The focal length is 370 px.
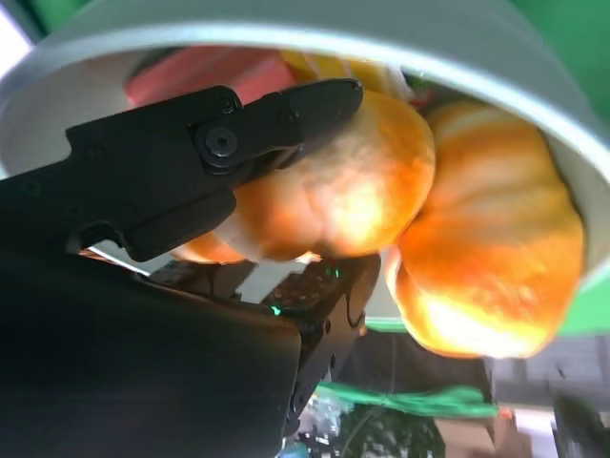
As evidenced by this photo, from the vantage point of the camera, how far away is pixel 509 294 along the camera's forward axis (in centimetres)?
13.0

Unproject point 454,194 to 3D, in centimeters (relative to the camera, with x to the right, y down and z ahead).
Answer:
(5.5, -1.3, 14.0)

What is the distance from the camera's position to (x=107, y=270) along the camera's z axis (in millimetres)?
61

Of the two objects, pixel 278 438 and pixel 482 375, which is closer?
pixel 278 438

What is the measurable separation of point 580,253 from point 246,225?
0.384 feet

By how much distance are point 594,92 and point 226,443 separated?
0.635ft

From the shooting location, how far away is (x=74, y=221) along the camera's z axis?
0.214 ft

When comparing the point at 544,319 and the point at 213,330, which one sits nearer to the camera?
the point at 213,330

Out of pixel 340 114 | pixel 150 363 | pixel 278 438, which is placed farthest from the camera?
pixel 340 114

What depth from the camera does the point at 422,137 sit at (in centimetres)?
11.9

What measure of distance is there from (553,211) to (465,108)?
0.050 metres

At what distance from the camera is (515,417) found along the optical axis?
5.802 ft

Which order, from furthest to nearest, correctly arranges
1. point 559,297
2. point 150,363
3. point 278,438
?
point 559,297 → point 278,438 → point 150,363

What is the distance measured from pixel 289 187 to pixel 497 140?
0.079 meters

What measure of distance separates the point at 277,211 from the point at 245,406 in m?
0.061

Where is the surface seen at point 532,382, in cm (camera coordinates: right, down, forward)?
(105.2, 72.7, 173.2)

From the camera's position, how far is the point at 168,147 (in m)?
0.076

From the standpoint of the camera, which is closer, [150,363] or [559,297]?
[150,363]

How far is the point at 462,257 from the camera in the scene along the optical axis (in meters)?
0.134

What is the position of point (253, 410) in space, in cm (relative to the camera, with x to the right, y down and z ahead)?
(-1.1, 3.5, 7.1)

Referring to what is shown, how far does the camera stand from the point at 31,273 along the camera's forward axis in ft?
0.173

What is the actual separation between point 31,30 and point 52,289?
0.173 metres

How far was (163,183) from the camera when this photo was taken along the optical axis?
0.244 feet
